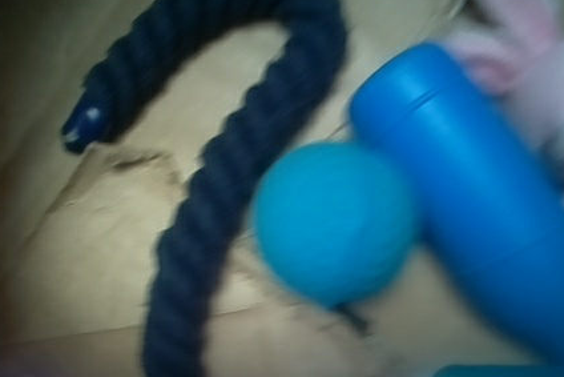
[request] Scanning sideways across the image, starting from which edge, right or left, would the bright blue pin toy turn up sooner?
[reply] Right.
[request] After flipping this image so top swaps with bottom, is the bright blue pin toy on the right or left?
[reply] Right.
